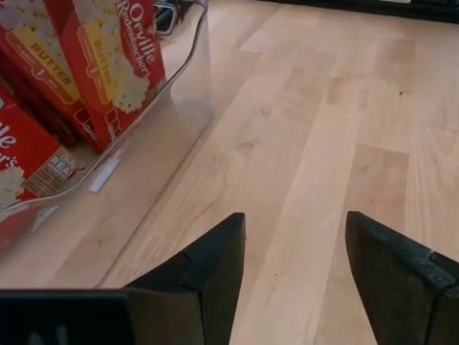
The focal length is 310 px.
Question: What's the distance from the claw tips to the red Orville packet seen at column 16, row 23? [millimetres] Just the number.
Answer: 261

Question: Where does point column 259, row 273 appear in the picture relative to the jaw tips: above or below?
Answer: below

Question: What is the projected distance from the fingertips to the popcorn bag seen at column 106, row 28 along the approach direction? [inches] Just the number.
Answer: 6.2

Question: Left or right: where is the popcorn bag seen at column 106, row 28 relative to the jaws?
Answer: left

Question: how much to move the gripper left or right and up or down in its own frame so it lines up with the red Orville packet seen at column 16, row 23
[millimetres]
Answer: left by 195, up by 83

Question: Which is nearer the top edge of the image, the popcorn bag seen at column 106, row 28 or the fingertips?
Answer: the popcorn bag seen at column 106, row 28

